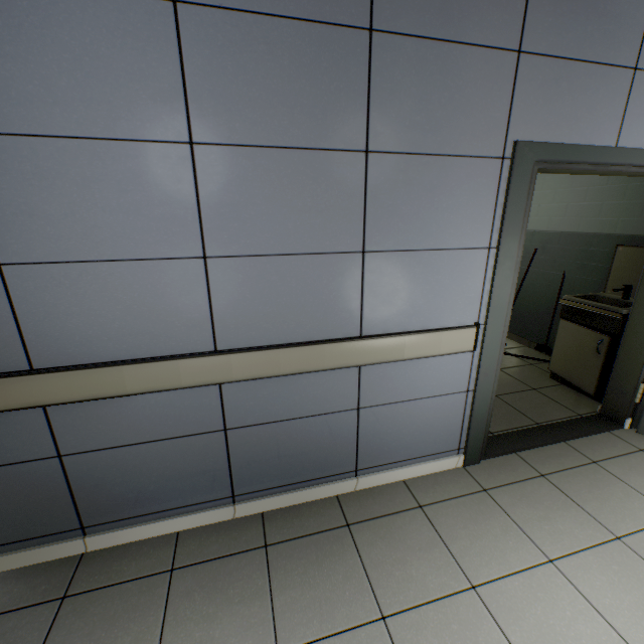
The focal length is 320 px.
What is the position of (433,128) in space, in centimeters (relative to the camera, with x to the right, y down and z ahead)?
(57, -99, 164)

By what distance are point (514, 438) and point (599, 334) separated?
1399 millimetres

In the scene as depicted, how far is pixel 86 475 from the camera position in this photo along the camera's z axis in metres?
1.71

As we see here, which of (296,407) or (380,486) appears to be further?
(380,486)

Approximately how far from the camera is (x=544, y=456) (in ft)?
8.32

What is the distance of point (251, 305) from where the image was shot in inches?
65.8

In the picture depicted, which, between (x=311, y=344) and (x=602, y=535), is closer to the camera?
(x=311, y=344)

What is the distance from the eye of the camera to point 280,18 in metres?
1.34

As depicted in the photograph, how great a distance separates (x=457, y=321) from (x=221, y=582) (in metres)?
1.97

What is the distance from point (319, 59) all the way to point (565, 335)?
359cm

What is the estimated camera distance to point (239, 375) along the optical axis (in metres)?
1.71

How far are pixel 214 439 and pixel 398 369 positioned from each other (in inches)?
46.5

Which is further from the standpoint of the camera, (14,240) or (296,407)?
(296,407)

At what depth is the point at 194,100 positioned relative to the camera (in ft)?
4.42

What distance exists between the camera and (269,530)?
76.7 inches

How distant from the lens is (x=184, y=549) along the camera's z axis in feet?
6.03

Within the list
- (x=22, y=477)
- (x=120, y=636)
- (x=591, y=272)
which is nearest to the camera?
(x=120, y=636)

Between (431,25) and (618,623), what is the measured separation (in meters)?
2.92

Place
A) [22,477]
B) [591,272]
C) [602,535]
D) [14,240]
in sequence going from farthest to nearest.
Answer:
[591,272] → [602,535] → [22,477] → [14,240]

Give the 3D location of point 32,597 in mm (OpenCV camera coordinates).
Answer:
(-1449, 1379, 1613)

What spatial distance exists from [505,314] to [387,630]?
182cm

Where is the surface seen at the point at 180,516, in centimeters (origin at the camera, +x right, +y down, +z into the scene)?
(-85, 117, 193)

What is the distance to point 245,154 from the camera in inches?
57.4
